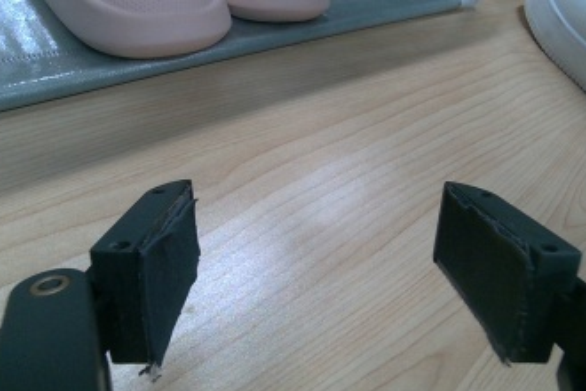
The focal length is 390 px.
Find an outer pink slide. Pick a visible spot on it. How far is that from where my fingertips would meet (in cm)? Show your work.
Where the fingertips would meet: at (327, 220), depth ≈ 11.2 cm
Outer pink slide: at (132, 29), depth ≈ 18.3 cm
Forward = object depth - fingertip depth = 18.3 - 11.2 = 7.1 cm
Right of the fingertips ≈ -8.7 cm
Down from the fingertips ≈ -9.0 cm
Total distance = √(forward² + right² + down²) = √(7.1² + (-8.7)² + (-9.0)²) = 14.4 cm
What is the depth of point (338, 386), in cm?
15.2
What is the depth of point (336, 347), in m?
0.160
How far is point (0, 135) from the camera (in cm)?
16.7
